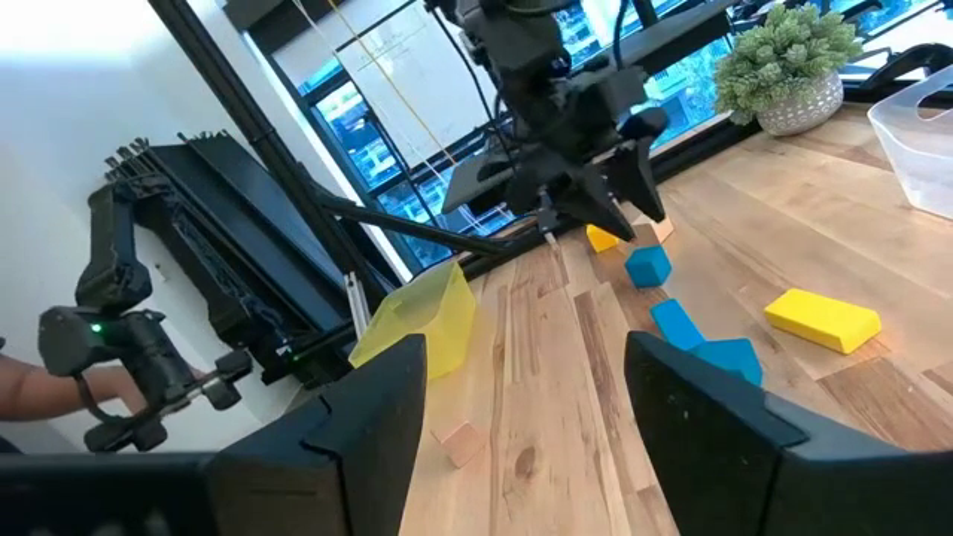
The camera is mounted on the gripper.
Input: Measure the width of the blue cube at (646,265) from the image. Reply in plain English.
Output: Close to 4.0 centimeters.
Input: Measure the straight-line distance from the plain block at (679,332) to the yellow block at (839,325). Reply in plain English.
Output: Estimated: 10.4 centimeters.
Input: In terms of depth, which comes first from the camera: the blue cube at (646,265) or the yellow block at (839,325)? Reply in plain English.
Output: The yellow block is the nearer one.
